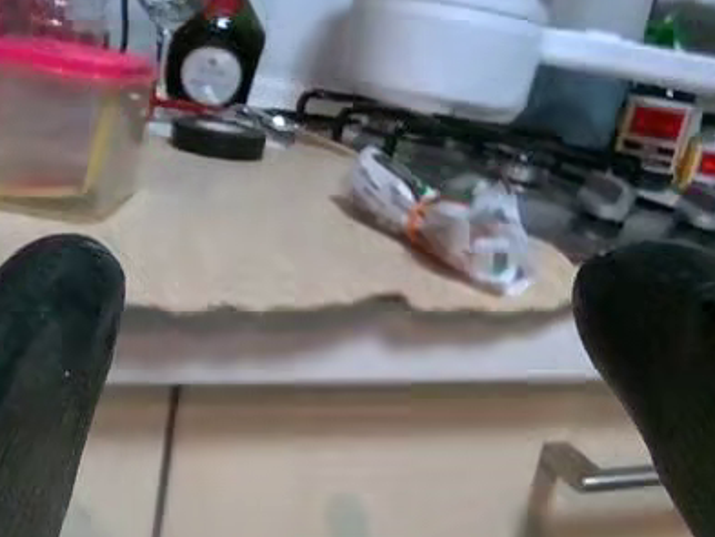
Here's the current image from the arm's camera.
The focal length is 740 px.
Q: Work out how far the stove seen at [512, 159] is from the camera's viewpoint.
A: The photo places the stove seen at [512, 159] at a depth of 56.9cm.
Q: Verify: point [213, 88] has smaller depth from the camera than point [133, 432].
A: No
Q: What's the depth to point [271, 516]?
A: Measured from the camera, point [271, 516] is 33.2cm away.
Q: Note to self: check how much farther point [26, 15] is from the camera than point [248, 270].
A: From the viewpoint, point [26, 15] is farther than point [248, 270] by approximately 11.3cm.
